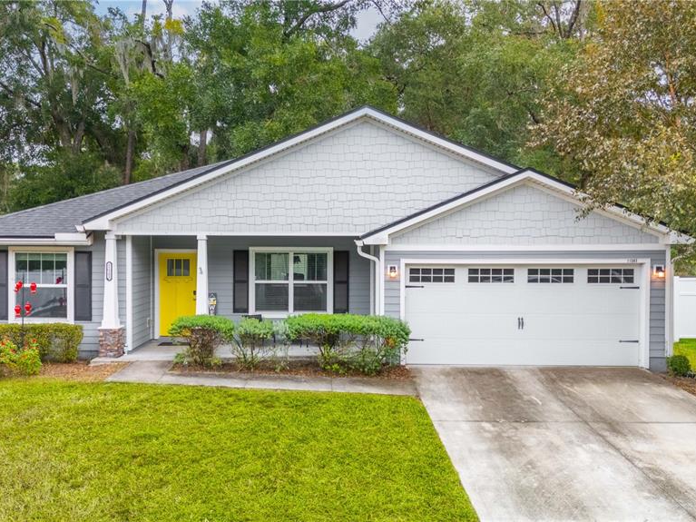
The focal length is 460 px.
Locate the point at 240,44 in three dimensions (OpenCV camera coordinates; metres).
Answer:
(-4.36, -8.72, 18.23)

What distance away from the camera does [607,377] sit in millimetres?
8326

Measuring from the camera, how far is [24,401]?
623 cm

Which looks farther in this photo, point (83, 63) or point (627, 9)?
point (83, 63)

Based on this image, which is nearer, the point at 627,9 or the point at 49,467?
the point at 49,467

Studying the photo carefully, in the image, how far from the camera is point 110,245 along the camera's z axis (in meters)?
8.87

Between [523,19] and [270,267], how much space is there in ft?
53.7

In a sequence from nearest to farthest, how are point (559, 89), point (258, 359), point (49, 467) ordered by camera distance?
point (49, 467) < point (258, 359) < point (559, 89)

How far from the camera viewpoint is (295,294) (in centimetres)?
1039

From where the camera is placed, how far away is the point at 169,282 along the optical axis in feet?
34.9

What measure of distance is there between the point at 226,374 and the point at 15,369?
3.68 m

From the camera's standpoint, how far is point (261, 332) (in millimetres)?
8076

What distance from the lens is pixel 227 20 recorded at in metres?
18.2

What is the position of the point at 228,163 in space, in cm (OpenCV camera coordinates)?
(-241, -194, 900)

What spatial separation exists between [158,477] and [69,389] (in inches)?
138

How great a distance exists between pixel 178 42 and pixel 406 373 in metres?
18.3

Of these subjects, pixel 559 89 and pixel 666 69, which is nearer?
pixel 666 69

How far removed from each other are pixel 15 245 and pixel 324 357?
676 cm

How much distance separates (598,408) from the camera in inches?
269

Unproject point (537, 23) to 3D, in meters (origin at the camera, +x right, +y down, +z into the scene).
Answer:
(7.99, -10.11, 20.05)

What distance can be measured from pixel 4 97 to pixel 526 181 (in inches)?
878

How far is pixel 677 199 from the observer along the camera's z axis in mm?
6673

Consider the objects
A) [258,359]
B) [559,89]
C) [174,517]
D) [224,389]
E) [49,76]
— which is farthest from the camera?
[49,76]
